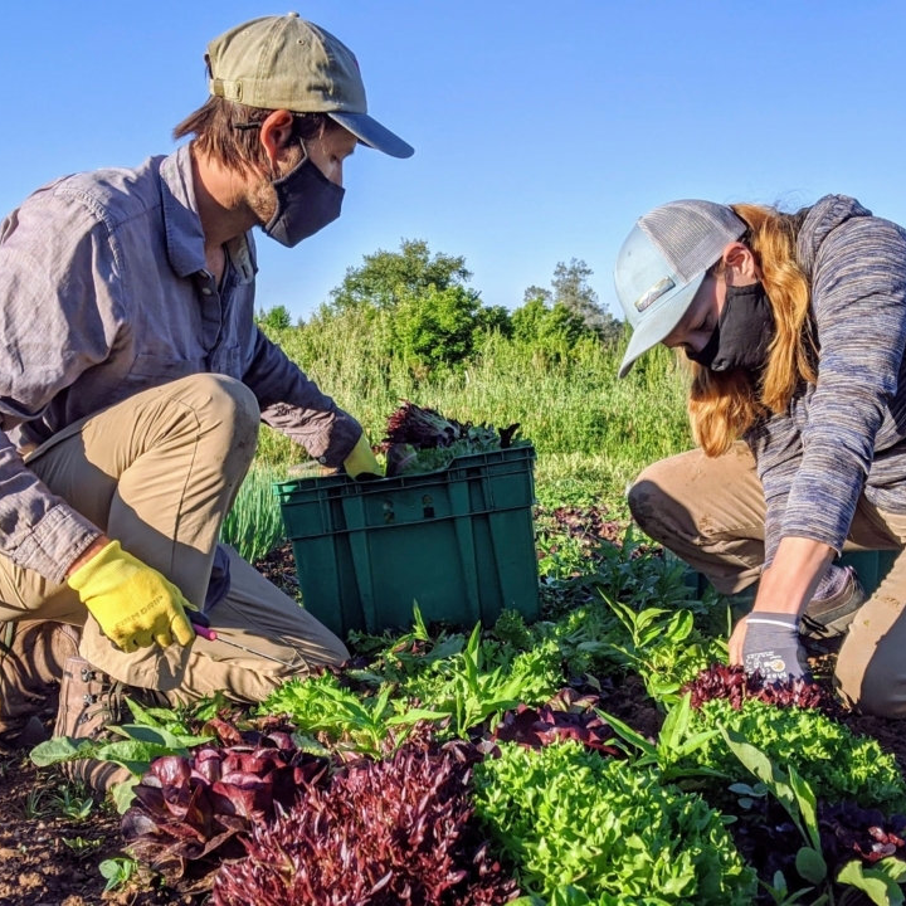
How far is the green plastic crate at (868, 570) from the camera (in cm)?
351.2
